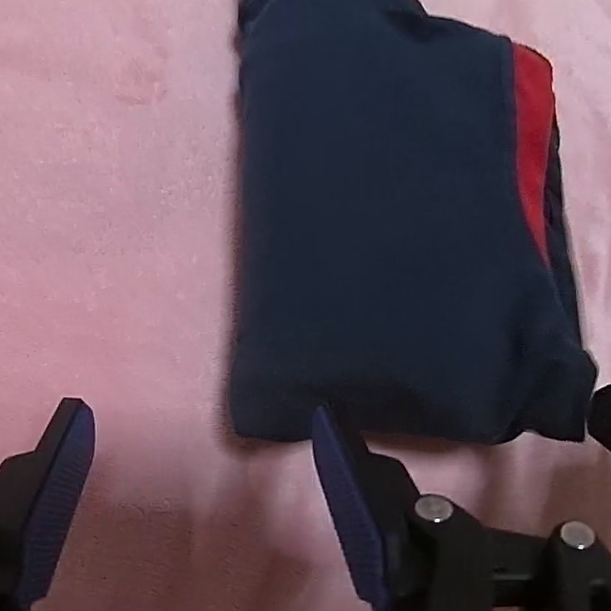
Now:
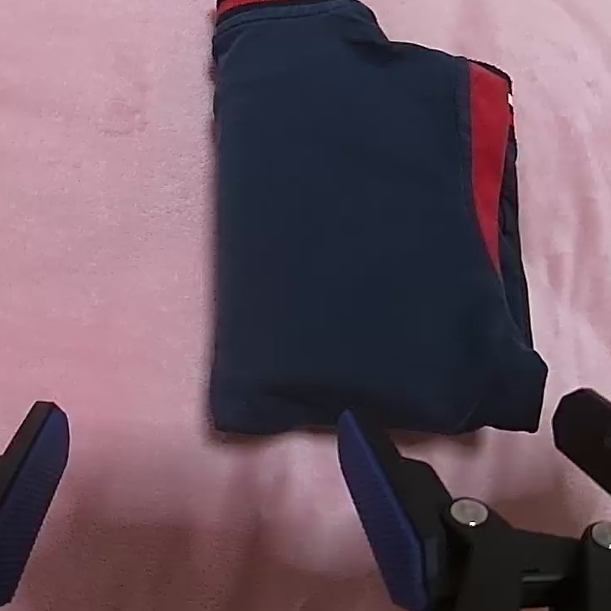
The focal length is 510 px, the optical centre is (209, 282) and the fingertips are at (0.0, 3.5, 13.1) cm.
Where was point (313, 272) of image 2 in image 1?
[356, 255]
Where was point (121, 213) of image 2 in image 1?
[136, 188]
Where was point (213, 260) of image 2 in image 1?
[236, 244]
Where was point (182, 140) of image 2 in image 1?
[205, 111]
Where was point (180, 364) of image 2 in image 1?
[196, 358]
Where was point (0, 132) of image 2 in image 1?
[3, 95]
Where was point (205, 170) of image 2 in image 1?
[229, 145]
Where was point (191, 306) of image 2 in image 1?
[210, 294]
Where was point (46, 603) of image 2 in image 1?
out of view
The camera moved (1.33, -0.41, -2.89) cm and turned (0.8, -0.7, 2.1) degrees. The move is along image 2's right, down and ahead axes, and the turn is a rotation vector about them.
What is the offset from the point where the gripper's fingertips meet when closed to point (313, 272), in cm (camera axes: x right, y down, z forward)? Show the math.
Match in image 1: (356, 255)
Lens distortion: small
With the camera's turn undone = (356, 255) rotated by (-0.8, 0.7, -2.1) degrees = (362, 257)
Disparity in x = 362 - 313 = 49 px
Pixels from centre = 362 - 209 = 153 px
Depth = (focal length * move right - pixels from centre * move ahead) / disparity = (510 * 1.33 - 153 * (-2.89)) / 49 = (678.3 - (-442.17)) / 49 = 1120.47 / 49 = 22.9 cm
Right of the camera = (x - centre x) * depth / focal length = (313 - 209) * 22.9 / 510 = 4.7 cm
Down from the camera = (y - centre y) * depth / focal length = (272 - 282) * 22.9 / 510 = -0.4 cm
Offset = (right, down, depth) - fingertips = (4.7, -0.4, 22.9) - (0.0, 3.5, 13.1) = (4.7, -3.9, 9.8) cm
If I closed now, would that point be between the fingertips? no
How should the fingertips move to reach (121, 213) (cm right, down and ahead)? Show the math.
Match in image 1: (136, 188)
Lens distortion: small
With the camera's turn undone = (136, 188) rotated by (-0.8, 0.7, -2.1) degrees = (139, 198)
Disparity in x = 139 - 121 = 18 px
Pixels from centre = 139 - 209 = -70 px
Depth = (focal length * move right - pixels from centre * move ahead) / disparity = (510 * 1.33 - (-70) * (-2.89)) / 18 = (678.3 - 202.3) / 18 = 476 / 18 = 26.4 cm
Right of the camera = (x - centre x) * depth / focal length = (121 - 209) * 26.4 / 510 = -4.6 cm
Down from the camera = (y - centre y) * depth / focal length = (213 - 282) * 26.4 / 510 = -3.6 cm
Offset = (right, down, depth) - fingertips = (-4.6, -3.6, 26.4) - (0.0, 3.5, 13.1) = (-4.6, -7.1, 13.3) cm
If I closed now, would that point be between the fingertips? no
